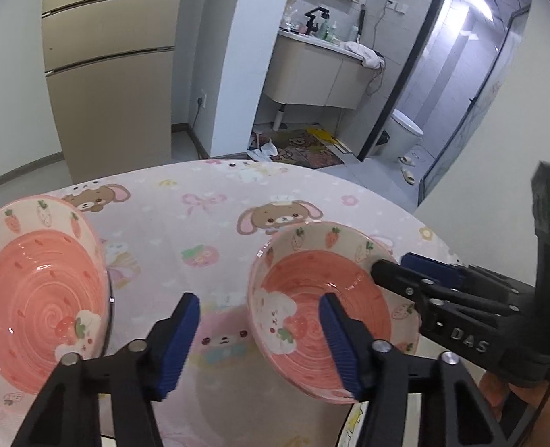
The spot at pixel column 267, row 273 lies at roughly 16.0 cm from the camera.
Along the camera's viewing axis, the spot at pixel column 380, row 366 is 6.6 cm out.
As far as I can tell, the spot at pixel column 235, row 59 is 94.7 cm from the camera.
Seen from the camera, the spot at pixel column 329, row 161 lies at a depth of 178.3 cm.
Between the spot at pixel column 235, row 250 and the spot at pixel column 182, row 407, the nearer to the camera turns out to be the spot at pixel column 182, row 407.
